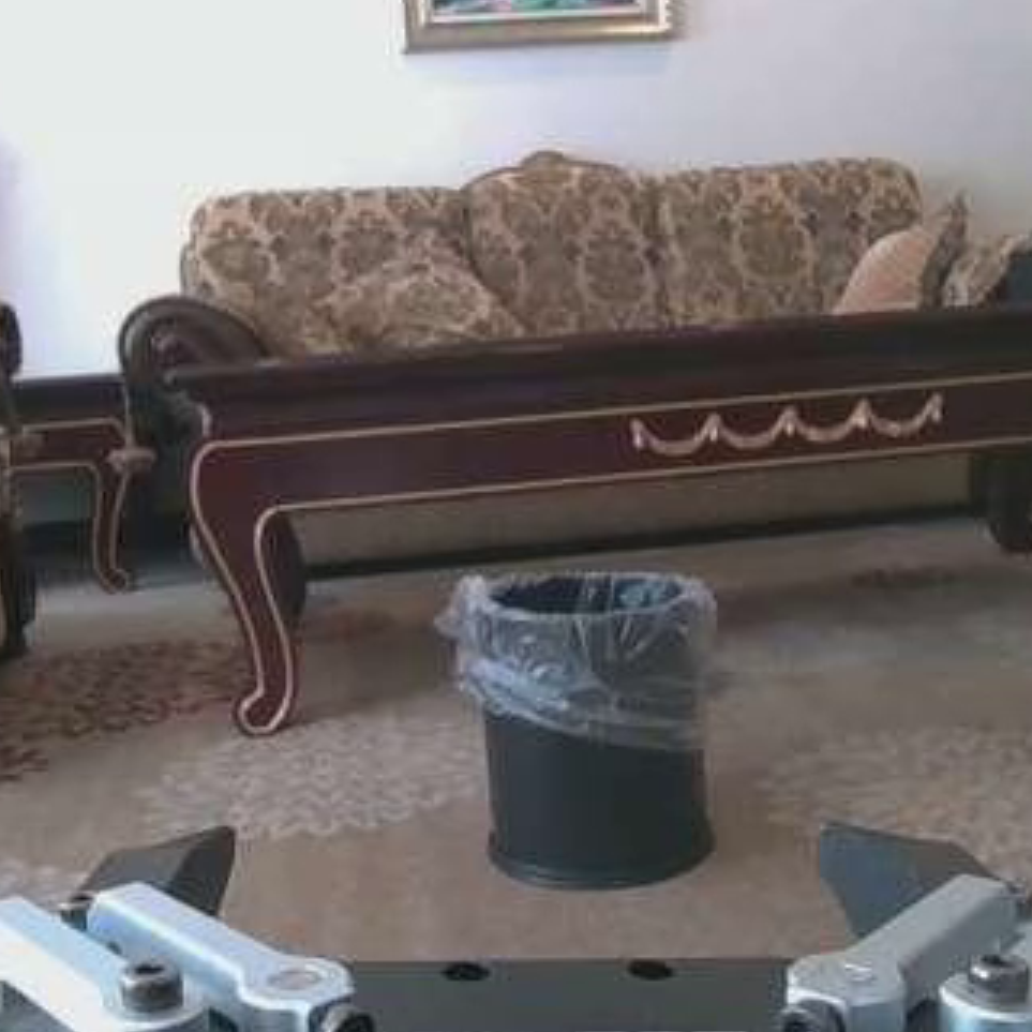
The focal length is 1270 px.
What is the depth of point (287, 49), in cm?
360.2
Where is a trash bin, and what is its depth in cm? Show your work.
Position in the image: (583, 670)
Edge pixels: (487, 731), (702, 731)
Apparent size = 702 - 487 = 215 px
Actual size: about 19.9 cm
Depth = focal length * actual size / apparent size = 1270 * 19.9 / 215 = 117.5 cm
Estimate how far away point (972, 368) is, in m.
1.802
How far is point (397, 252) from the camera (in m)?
3.380
